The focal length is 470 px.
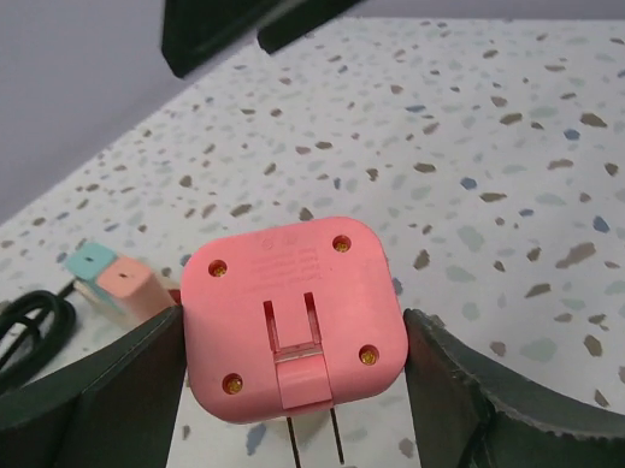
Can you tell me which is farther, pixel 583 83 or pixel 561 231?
pixel 583 83

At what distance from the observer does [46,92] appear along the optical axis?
0.603 m

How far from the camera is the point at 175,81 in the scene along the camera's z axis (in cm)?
73.8

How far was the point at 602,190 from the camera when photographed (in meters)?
0.341

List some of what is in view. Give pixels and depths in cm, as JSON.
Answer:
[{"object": "speckled tabletop", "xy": [531, 154], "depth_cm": 39.1}, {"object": "pink plug", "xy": [288, 319], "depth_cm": 13.8}]

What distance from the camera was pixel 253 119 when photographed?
1.900 feet

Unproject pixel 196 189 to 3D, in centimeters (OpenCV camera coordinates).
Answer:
(-12.3, -4.7, 50.4)

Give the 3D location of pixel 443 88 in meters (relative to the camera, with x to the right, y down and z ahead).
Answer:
(0.142, -0.157, 0.505)

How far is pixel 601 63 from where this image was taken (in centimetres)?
45.5

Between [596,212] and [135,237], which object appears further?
[135,237]

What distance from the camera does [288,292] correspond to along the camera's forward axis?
5.58 inches

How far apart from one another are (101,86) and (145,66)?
7.3 cm

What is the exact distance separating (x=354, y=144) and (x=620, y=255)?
261mm

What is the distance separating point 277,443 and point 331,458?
3.5cm

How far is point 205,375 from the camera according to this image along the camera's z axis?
0.134 metres

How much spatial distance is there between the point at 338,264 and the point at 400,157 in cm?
31.5

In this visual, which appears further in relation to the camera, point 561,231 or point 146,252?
point 146,252

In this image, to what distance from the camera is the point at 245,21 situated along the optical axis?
145 mm
